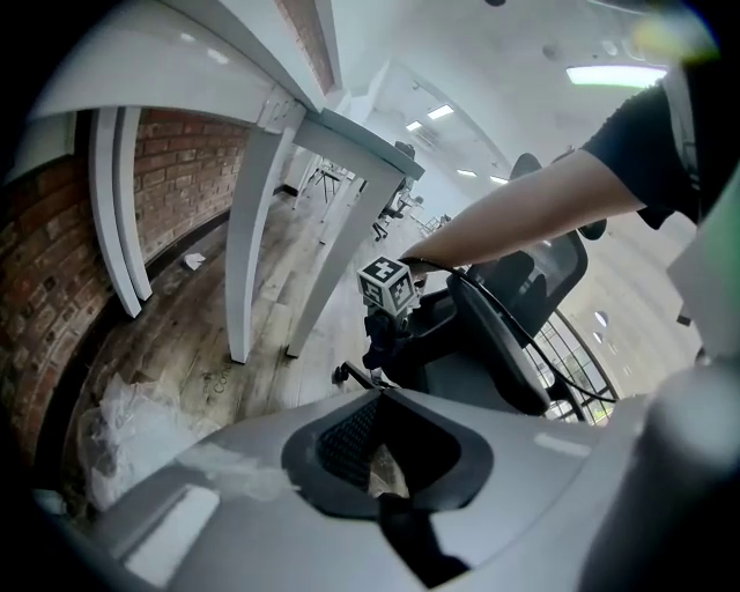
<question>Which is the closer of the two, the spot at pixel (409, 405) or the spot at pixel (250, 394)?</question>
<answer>spot at pixel (409, 405)</answer>
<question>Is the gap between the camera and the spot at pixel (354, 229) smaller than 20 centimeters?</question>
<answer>No</answer>
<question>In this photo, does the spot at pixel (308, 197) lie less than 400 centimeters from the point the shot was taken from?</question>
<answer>Yes</answer>
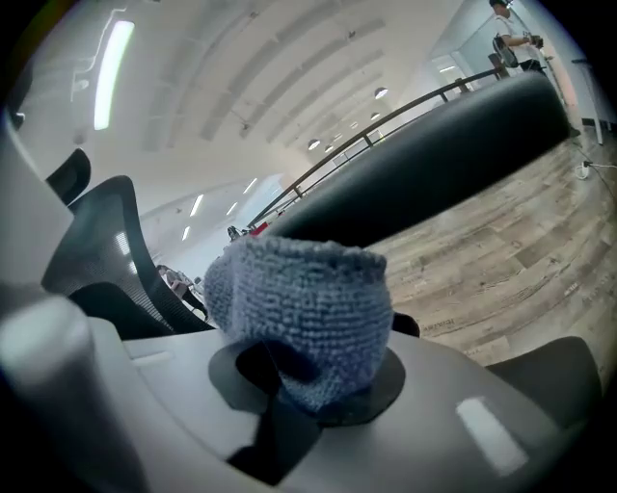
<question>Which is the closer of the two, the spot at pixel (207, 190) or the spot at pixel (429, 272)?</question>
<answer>spot at pixel (429, 272)</answer>
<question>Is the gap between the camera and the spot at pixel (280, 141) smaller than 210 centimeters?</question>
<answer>No</answer>
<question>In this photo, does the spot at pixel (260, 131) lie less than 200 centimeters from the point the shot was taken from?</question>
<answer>No</answer>
